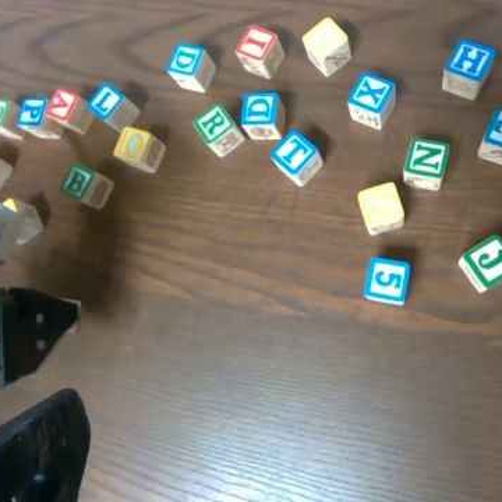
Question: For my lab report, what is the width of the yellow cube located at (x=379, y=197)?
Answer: 3 cm

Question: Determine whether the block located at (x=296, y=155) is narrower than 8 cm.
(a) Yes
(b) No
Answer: (a)

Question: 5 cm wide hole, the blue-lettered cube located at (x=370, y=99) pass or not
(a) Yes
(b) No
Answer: (a)

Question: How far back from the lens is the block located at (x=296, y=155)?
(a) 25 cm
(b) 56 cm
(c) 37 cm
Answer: (c)

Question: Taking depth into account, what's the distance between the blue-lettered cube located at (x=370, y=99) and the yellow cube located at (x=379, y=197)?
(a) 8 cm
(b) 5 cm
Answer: (a)

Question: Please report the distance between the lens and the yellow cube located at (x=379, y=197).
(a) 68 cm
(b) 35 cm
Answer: (b)

